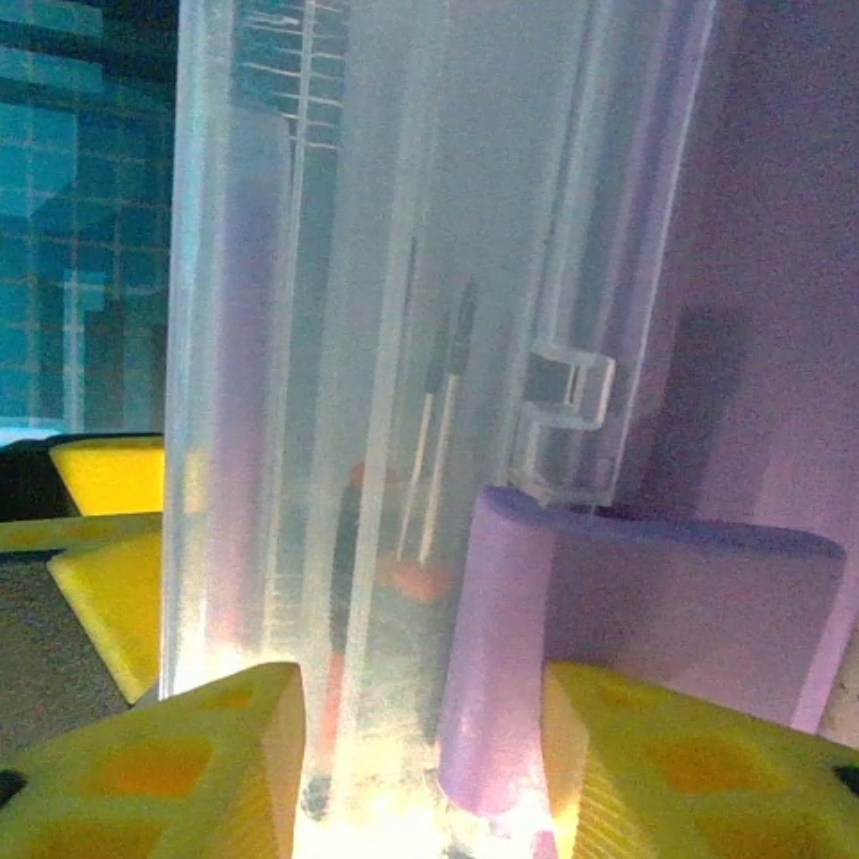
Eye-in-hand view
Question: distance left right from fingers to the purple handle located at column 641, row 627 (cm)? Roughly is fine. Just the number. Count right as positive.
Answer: 3

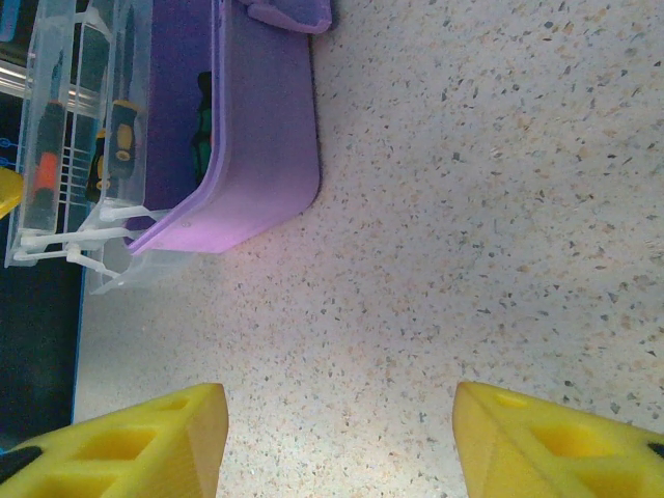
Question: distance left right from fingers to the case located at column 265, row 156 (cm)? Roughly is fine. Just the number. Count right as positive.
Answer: -4

